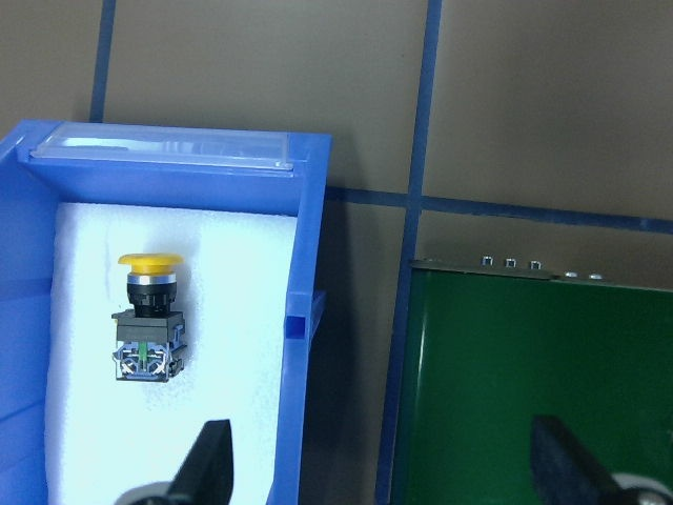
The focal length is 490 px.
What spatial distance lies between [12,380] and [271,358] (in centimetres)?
15.8

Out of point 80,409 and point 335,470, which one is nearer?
point 80,409

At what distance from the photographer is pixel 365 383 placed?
1.153ft

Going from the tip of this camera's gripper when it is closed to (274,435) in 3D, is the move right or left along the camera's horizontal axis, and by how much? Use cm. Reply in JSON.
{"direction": "left", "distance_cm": 5.5}

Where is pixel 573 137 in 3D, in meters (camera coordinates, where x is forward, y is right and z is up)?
(0.348, 0.167, 0.084)

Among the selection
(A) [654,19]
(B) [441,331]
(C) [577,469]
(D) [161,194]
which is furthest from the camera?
(A) [654,19]

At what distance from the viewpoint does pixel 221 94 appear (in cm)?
35.4

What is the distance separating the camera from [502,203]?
13.75 inches

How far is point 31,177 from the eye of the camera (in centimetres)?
30.4

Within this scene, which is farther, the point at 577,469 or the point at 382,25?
the point at 382,25

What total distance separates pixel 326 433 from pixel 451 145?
226 millimetres

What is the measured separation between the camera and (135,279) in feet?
0.97

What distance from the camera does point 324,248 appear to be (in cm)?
35.2

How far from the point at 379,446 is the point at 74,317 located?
0.23 meters

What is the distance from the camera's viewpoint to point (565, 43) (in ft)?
1.14

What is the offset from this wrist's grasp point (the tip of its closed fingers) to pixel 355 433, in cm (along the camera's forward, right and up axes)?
(19.2, 0.0, -7.2)

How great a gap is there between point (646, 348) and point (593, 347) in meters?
0.03

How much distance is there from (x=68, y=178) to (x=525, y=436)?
1.039ft

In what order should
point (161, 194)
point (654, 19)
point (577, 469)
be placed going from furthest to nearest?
point (654, 19), point (161, 194), point (577, 469)

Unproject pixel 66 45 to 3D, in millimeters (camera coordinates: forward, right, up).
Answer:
(356, -200, 153)

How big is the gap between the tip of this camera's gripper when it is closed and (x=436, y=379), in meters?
0.13

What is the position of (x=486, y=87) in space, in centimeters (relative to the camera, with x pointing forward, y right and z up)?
(34.9, 10.5, 11.9)

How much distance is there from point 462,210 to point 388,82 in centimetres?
10.6

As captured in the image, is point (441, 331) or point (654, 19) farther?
point (654, 19)

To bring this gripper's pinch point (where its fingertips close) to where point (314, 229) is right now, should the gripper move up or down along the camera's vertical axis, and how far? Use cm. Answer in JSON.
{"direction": "up", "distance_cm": 7.0}

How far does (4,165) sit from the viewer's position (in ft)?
0.93

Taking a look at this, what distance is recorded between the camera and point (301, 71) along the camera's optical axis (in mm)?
352
